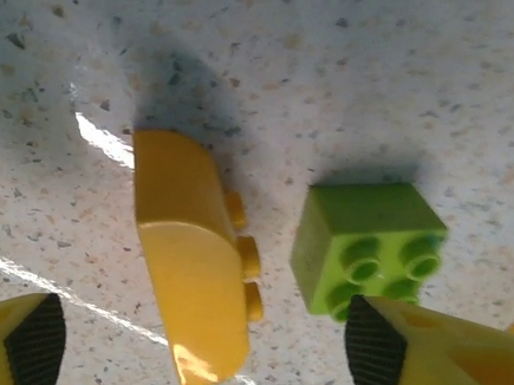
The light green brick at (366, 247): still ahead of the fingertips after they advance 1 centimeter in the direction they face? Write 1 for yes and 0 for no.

1

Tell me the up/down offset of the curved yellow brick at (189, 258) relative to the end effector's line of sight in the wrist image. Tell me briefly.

Approximately 1.3 centimeters up.

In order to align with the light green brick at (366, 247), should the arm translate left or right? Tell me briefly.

Right, that's it.

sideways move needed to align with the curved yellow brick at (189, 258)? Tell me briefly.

Something like 0.3 centimeters to the left.

